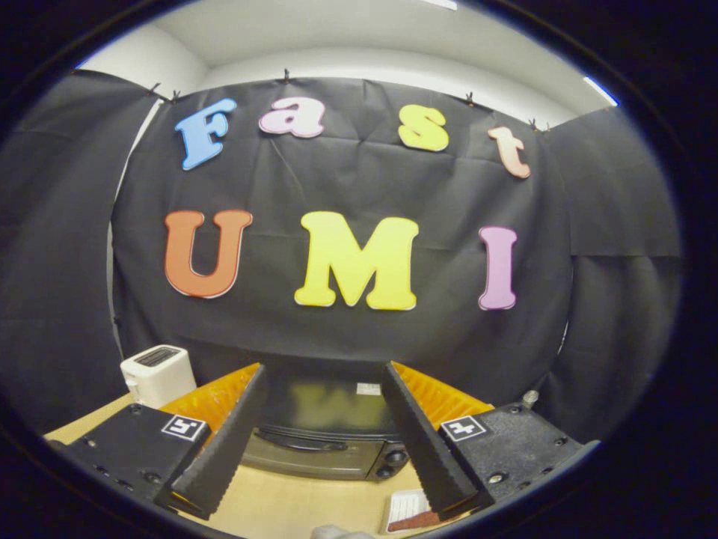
Q1. Report the depth value at the small white plastic pop-up toaster located at (158, 373).
Options: 36.9 centimeters | 73.6 centimeters
A1. 36.9 centimeters

Q2. i need the depth for the point at (472, 174)
Options: 9.7 centimeters | 19.0 centimeters | 37.0 centimeters | 72.1 centimeters
A2. 72.1 centimeters

Q3. How far into the scene is the point at (366, 278), counting from the camera?
Options: 39.1 centimeters | 68.5 centimeters | 119.9 centimeters
A3. 68.5 centimeters

Q4. From where this photo was taken, how far away is the point at (493, 335)?
Options: 14.6 centimeters | 31.9 centimeters | 69.8 centimeters | 6.7 centimeters
A4. 69.8 centimeters

